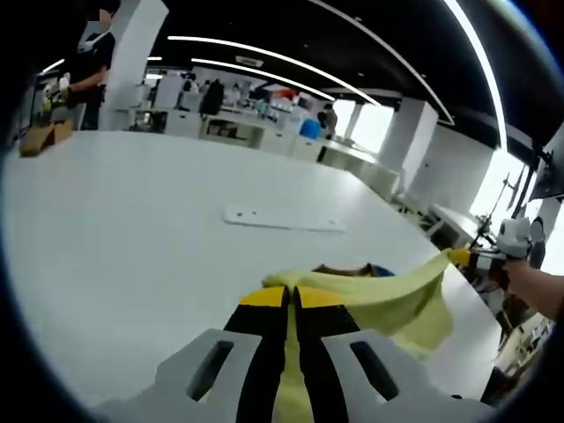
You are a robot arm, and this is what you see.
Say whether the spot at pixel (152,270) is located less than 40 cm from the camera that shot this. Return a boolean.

True

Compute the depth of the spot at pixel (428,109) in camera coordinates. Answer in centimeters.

303.4

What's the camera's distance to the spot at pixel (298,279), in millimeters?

127

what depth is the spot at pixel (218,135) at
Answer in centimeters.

417.7

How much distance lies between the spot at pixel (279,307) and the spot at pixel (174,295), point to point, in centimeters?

16.4

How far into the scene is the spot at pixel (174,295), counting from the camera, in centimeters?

17.1

